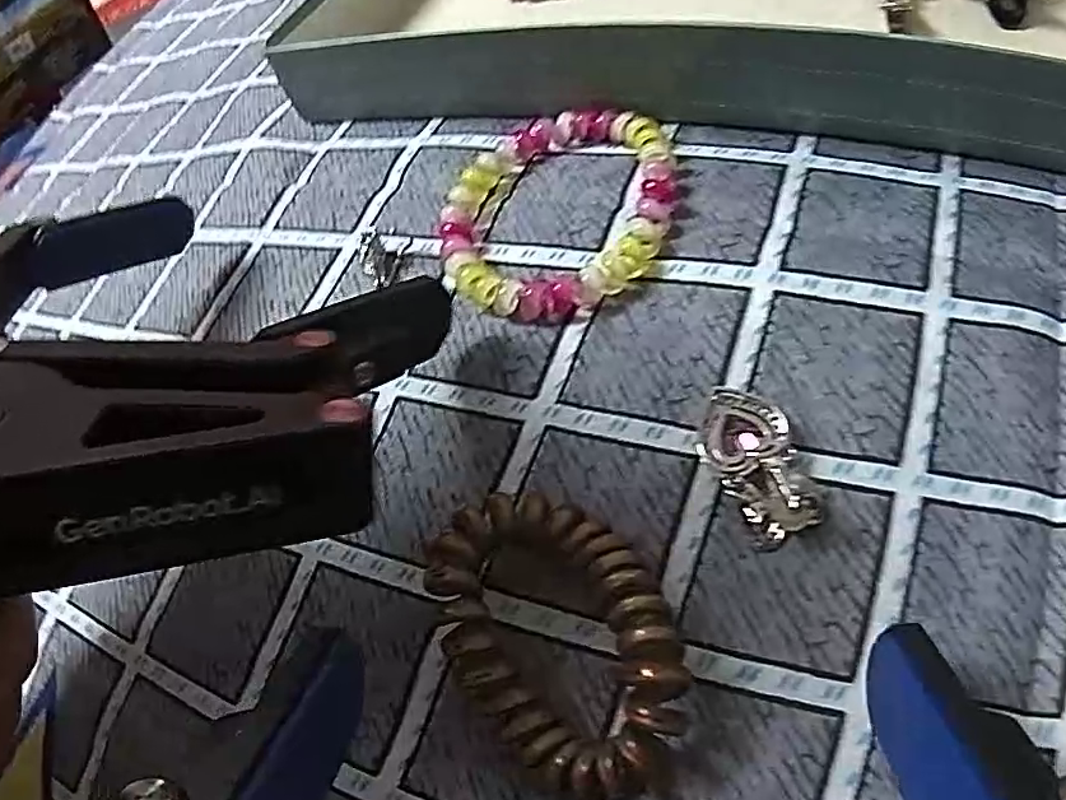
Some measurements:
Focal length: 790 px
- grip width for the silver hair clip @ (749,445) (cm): 1.6
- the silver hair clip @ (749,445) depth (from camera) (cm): 15.0
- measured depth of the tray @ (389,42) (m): 0.210
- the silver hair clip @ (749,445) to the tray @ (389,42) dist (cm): 16.4
